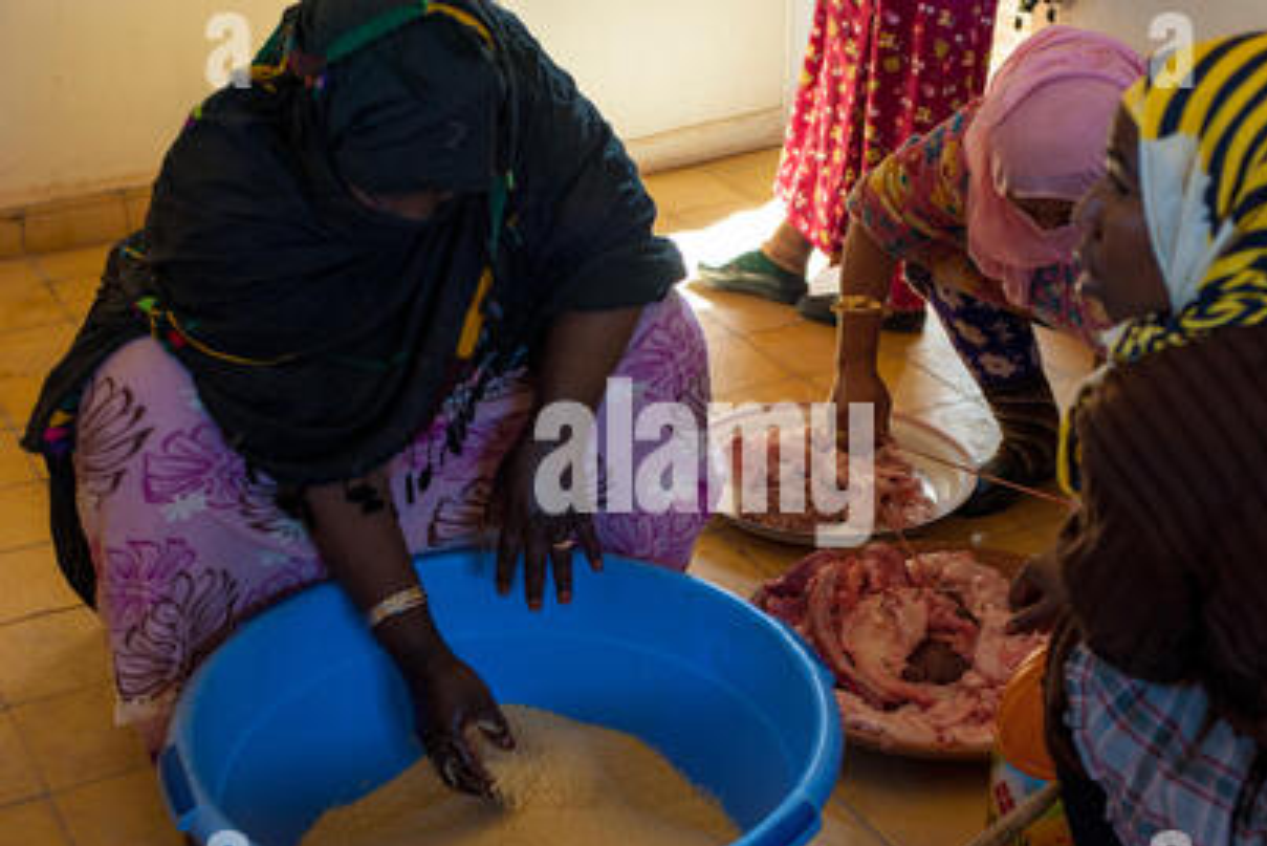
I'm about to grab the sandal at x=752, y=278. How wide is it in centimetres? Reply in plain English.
Somewhere near 8 cm.
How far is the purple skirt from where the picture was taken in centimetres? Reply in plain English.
Close to 297 cm.
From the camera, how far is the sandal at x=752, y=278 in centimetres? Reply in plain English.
The sandal at x=752, y=278 sits about 443 cm away.
